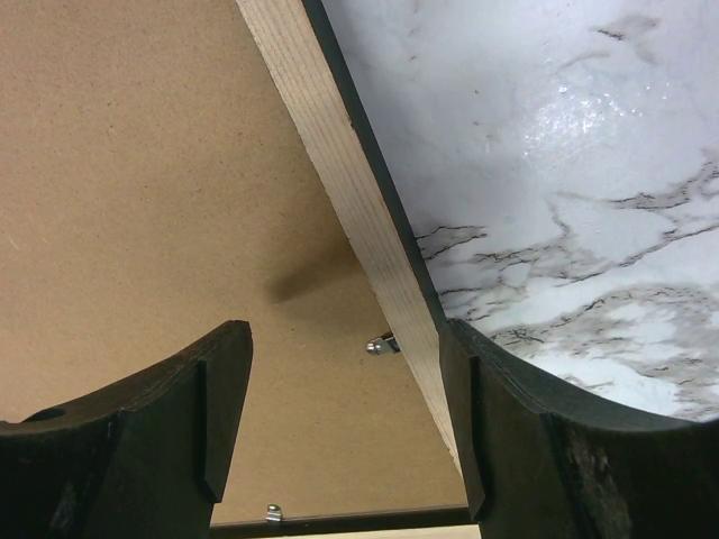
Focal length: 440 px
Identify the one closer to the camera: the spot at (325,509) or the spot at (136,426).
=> the spot at (136,426)
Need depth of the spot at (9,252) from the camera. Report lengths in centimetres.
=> 17.6 centimeters
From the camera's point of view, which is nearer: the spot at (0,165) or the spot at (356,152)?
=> the spot at (356,152)
